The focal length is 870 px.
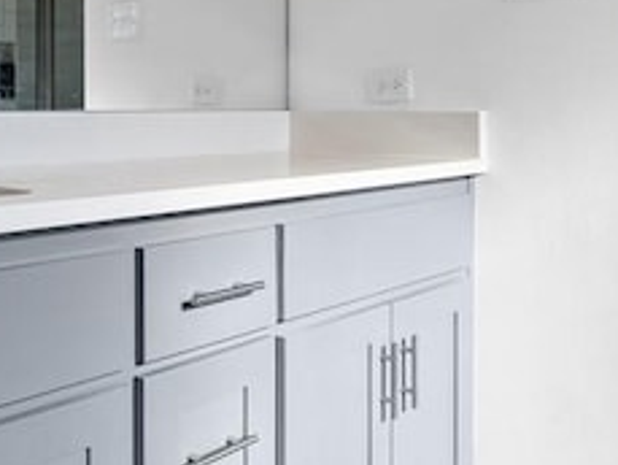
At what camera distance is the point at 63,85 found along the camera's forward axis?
172 cm

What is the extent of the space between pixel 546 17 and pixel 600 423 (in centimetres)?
78

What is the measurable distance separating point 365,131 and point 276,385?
718 mm

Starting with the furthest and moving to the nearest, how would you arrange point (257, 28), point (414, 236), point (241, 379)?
point (257, 28)
point (414, 236)
point (241, 379)

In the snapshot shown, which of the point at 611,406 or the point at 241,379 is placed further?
the point at 611,406

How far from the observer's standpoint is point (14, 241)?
105 cm

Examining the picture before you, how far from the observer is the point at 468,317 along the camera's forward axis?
6.09 feet

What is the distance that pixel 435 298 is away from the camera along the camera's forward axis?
176 centimetres

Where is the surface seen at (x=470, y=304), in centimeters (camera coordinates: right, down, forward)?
(34, 14, 186)

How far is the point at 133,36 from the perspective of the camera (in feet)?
6.09

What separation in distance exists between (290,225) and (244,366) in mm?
227

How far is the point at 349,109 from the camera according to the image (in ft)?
6.57

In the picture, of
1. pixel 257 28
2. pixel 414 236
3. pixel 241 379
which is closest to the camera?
pixel 241 379

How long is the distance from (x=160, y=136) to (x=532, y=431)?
99 centimetres

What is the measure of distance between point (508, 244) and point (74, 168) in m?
0.88

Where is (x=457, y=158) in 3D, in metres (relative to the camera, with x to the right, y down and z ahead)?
(0.31, -0.16, 1.79)

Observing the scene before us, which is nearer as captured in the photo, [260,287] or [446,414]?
[260,287]

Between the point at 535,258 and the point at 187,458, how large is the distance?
0.83 metres

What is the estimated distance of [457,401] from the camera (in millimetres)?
1846

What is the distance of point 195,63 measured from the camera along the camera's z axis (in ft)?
6.54

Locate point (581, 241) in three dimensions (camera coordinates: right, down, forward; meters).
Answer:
(0.52, 0.01, 1.69)

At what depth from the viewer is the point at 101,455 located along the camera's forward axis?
117 cm
